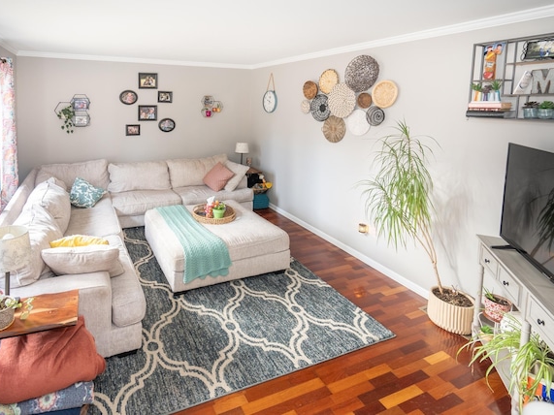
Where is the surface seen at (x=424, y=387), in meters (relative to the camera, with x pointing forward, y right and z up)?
(2.70, 0.96, -1.18)

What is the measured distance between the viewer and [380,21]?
10.5ft

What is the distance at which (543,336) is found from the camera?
2.09m

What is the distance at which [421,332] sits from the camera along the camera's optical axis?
3.34 m

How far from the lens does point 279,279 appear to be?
4.19 metres

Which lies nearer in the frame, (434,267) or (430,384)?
(430,384)

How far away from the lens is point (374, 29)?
3542mm

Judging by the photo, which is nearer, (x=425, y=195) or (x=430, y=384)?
(x=430, y=384)

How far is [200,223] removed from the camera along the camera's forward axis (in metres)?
4.50

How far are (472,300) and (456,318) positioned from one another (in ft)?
0.77

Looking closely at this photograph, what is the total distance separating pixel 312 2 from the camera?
264 cm

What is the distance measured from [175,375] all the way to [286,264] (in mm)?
1843

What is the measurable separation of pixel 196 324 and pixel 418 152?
8.25 feet

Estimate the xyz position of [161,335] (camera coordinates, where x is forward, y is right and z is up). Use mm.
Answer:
(3144, -895, -996)

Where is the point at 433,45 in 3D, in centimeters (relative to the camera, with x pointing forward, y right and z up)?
(360, 136, 142)

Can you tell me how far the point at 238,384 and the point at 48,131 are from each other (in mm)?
4871

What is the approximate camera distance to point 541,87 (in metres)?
2.73

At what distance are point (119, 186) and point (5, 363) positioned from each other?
403 cm

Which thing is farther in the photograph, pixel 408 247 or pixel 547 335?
pixel 408 247

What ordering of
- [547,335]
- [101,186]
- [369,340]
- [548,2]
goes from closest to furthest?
1. [547,335]
2. [548,2]
3. [369,340]
4. [101,186]

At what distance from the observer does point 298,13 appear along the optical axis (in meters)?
2.94

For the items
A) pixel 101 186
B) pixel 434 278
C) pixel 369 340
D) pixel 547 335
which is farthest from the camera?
pixel 101 186

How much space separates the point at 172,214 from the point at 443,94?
3.12 m
